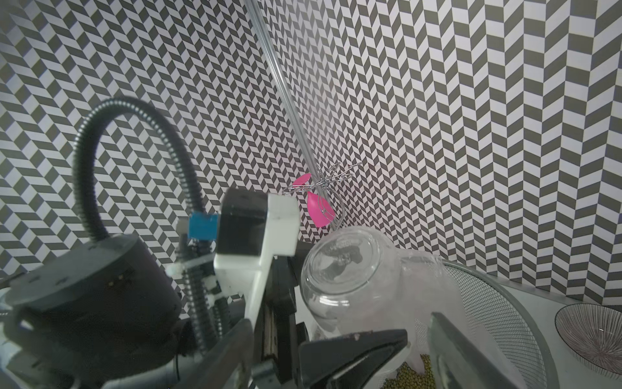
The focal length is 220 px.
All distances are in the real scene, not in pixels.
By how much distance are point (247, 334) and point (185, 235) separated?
0.229 feet

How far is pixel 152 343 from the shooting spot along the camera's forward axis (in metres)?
0.138

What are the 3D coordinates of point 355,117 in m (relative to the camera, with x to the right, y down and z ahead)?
(0.093, -0.216, 0.606)

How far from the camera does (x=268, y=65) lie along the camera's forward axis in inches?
30.50

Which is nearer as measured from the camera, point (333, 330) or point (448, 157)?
point (333, 330)

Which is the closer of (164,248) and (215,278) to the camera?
(215,278)

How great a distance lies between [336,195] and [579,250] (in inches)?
24.73

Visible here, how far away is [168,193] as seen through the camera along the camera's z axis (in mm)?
632

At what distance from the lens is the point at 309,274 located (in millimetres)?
182

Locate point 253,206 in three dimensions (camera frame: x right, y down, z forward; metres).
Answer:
(-0.039, 0.003, 0.123)

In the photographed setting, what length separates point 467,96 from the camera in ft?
1.270

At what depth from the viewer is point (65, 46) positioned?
1.594 feet

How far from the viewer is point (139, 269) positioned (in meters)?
0.137

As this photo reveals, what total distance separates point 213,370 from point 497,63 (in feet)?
1.576

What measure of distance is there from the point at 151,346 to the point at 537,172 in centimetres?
52.9

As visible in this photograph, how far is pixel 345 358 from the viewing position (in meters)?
0.148

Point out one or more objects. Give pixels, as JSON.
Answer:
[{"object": "upturned clear glass jar", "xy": [353, 279]}]

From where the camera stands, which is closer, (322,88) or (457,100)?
(457,100)
